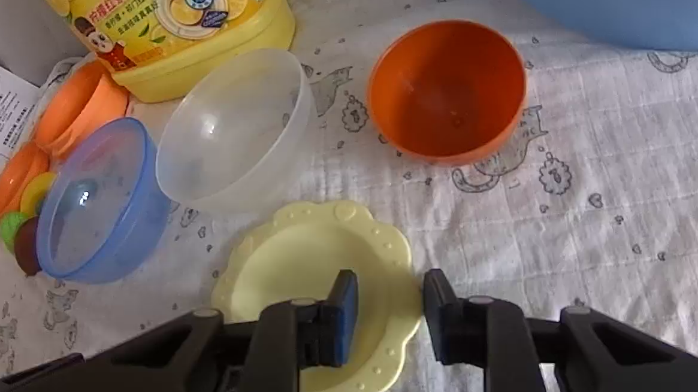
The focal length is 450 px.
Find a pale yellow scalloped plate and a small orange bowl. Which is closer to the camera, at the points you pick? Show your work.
Pale yellow scalloped plate: pixel (291, 258), depth: about 17.4 cm
Small orange bowl: pixel (448, 90), depth: about 20.0 cm
Depths: 17.4 < 20.0
Answer: pale yellow scalloped plate
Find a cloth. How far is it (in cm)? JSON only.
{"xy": [674, 193], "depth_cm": 15.4}
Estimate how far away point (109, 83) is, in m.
0.297
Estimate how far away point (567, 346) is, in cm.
8.1
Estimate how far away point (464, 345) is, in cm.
9.8
